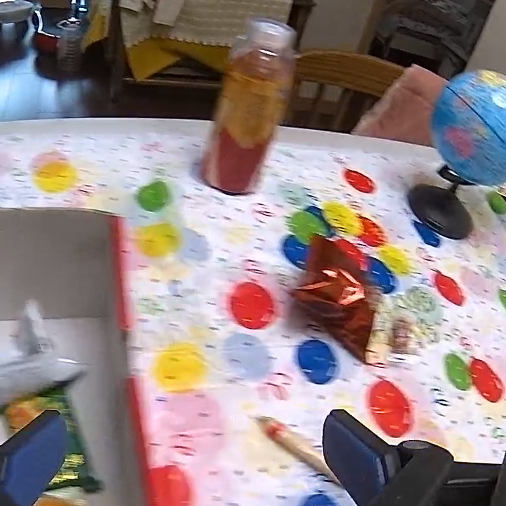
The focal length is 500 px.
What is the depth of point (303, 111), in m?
2.157
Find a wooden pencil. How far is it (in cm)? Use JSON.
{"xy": [298, 444], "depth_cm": 34.2}
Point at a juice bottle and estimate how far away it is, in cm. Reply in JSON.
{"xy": [251, 111], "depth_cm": 45.4}
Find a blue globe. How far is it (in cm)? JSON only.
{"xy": [484, 128], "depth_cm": 44.1}
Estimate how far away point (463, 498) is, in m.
0.087
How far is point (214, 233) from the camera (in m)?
0.481
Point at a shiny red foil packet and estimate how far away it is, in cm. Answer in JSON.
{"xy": [337, 297], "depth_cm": 38.4}
